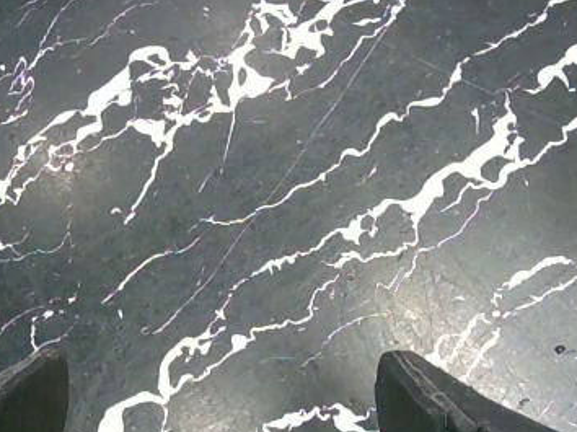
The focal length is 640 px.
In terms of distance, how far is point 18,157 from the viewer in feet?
1.050

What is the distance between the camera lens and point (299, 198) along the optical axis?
29.1cm

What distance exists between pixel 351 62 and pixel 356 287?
106mm

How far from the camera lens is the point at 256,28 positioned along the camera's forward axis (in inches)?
12.60

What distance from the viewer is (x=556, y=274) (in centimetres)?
26.5

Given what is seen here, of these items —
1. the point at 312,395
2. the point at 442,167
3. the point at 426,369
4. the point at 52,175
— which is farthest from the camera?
the point at 52,175

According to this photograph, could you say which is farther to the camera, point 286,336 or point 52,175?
point 52,175

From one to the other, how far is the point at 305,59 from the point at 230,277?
10.9 cm

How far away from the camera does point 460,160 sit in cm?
28.5

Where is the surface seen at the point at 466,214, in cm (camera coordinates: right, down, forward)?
(7.5, 0.0, 27.7)

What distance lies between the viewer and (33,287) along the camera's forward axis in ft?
0.977

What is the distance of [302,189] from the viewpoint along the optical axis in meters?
0.292

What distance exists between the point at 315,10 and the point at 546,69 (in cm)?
10.8

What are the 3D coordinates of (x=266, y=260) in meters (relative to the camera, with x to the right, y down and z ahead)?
(-0.010, 0.020, 0.285)

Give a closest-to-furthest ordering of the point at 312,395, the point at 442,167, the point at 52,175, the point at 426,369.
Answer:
1. the point at 426,369
2. the point at 312,395
3. the point at 442,167
4. the point at 52,175

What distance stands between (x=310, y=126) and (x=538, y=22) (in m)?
0.110

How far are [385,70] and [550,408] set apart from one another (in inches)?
6.37

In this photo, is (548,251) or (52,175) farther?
(52,175)

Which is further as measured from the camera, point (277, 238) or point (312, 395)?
point (277, 238)

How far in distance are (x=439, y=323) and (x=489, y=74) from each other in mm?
113

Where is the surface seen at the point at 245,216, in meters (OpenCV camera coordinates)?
(-0.020, 0.000, 0.292)

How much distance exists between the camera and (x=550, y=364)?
0.254m

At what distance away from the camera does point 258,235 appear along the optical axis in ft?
0.947
